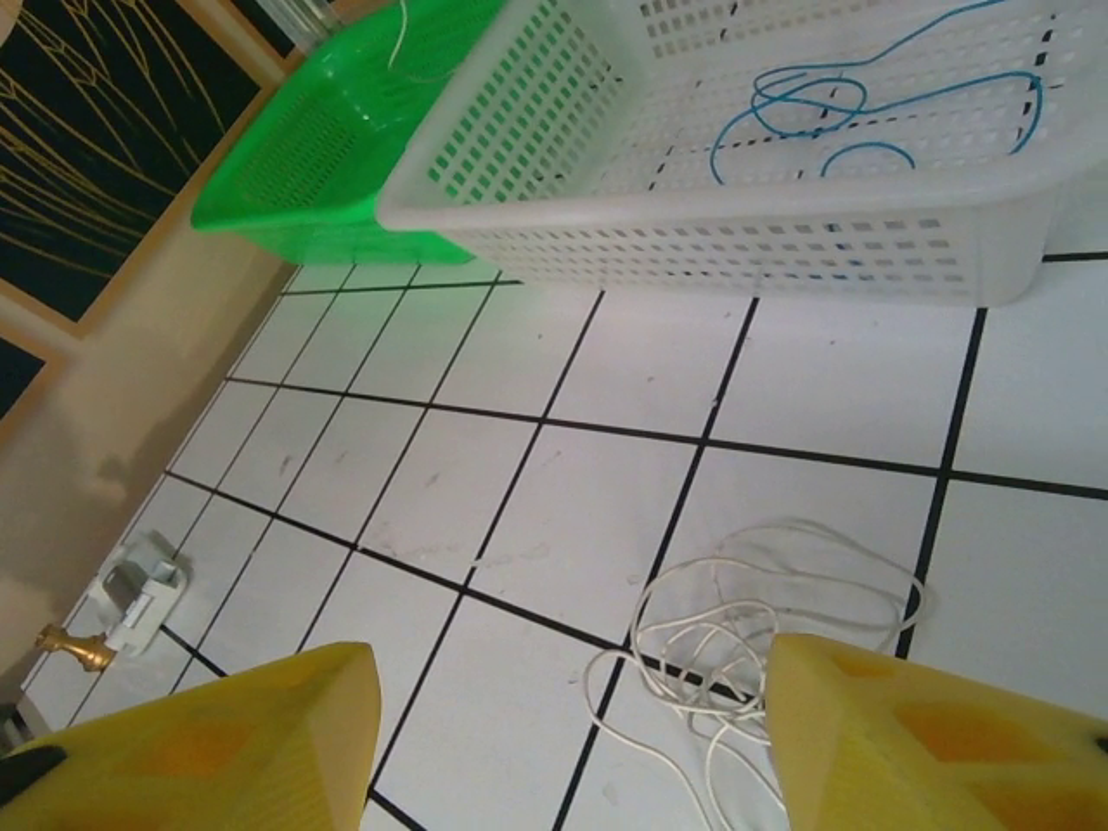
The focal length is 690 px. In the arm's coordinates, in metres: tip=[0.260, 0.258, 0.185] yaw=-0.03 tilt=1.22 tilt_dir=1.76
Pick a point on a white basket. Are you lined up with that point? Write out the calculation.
White basket: at (556, 160)
Spot straight below the gripper: below the image
Offset right in the image ≈ -0.075 m
Offset up in the image ≈ 0.393 m
Image right, in the arm's axes = (cos(yaw), sin(yaw)) = (cos(-0.03), sin(-0.03)) = (1.000, -0.030)
Image up, in the arm's axes = (-sin(yaw), cos(yaw)) = (0.030, 1.000)
Move = offset right * image right + offset up * image up = -0.075 * (1.000, -0.030) + 0.393 * (0.030, 1.000) = (-0.063, 0.395) m
New position = tip + move = (0.260, 0.258) + (-0.063, 0.395) = (0.197, 0.653) m
Length of the move = sqrt((-0.063)^2 + 0.395^2) = 0.400 m
Lined up (within 0.02 m)? 0.400 >= 0.02, so no
